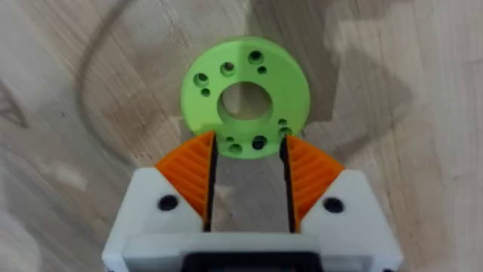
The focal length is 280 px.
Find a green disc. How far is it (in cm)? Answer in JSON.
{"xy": [247, 60], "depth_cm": 19.4}
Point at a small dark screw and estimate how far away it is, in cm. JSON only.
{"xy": [168, 201], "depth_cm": 14.6}
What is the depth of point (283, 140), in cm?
19.3
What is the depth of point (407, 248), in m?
0.28
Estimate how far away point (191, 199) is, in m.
0.15
